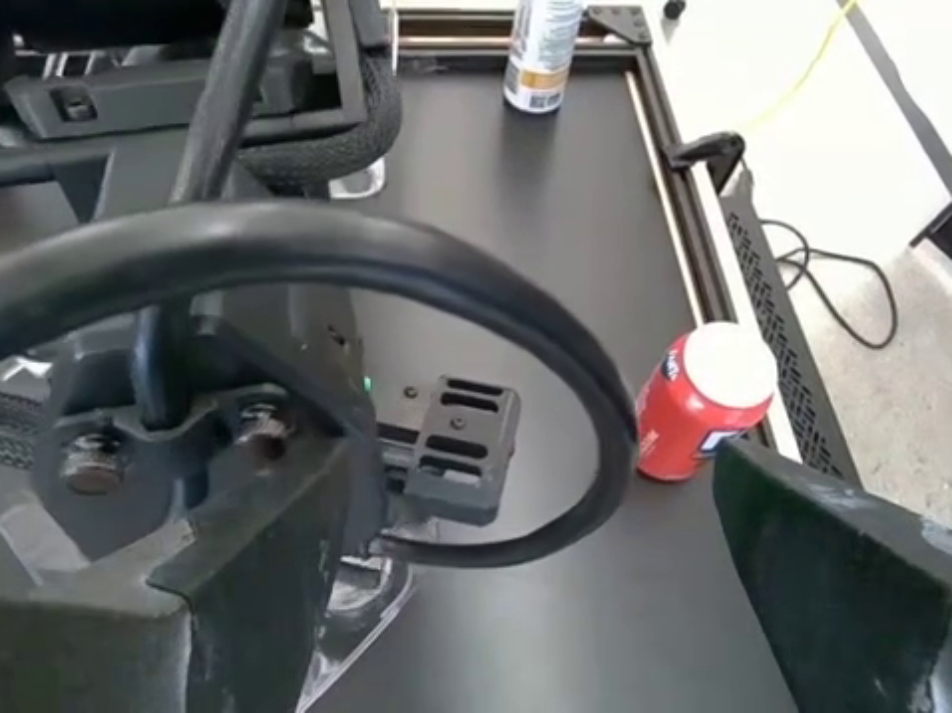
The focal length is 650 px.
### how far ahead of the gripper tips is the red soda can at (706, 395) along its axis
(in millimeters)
231 mm.

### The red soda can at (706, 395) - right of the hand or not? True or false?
True.

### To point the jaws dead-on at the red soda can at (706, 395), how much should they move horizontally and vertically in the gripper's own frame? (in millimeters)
121 mm to the right and 90 mm down.

